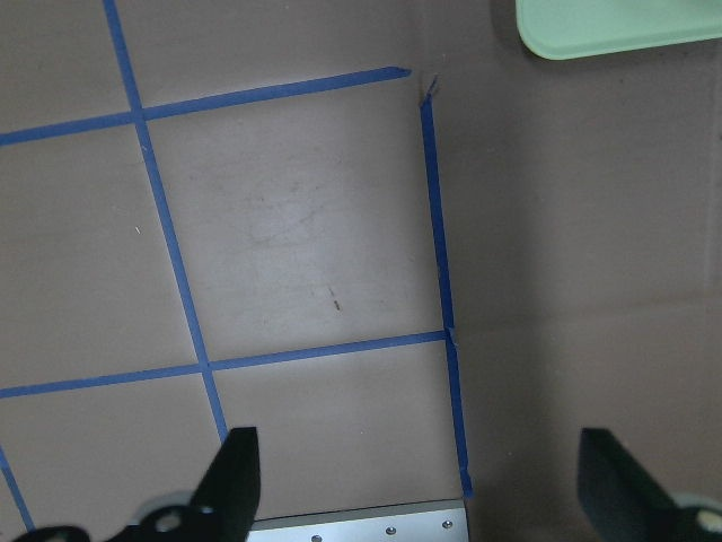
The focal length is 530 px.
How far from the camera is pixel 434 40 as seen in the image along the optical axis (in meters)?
0.420

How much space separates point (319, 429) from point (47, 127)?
373mm

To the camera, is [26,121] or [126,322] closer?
[26,121]

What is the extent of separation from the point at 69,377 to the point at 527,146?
0.488m

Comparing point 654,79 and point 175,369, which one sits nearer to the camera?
point 654,79

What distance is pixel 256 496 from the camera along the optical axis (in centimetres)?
12.8

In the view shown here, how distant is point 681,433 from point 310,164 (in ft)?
1.515

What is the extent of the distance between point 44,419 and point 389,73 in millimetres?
483

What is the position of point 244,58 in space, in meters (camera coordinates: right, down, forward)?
(-0.102, -0.171, 0.425)

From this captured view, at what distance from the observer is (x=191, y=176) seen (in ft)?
1.498

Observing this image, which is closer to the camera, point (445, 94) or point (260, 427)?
point (445, 94)

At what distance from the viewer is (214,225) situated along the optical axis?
18.52 inches

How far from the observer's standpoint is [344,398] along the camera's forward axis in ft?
1.737

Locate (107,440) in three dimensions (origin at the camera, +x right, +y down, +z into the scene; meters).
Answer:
(-0.274, 0.177, 0.548)

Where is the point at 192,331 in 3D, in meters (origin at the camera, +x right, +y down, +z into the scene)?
(-0.171, 0.058, 0.506)

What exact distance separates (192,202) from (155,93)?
0.094 metres

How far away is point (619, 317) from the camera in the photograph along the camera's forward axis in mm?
499

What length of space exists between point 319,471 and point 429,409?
5.38 inches

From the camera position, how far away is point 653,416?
535 mm

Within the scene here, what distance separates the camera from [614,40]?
1.378 feet

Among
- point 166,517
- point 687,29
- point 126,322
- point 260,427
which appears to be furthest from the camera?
point 260,427

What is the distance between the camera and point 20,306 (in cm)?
49.8

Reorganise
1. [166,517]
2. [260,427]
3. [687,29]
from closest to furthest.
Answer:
[166,517] → [687,29] → [260,427]
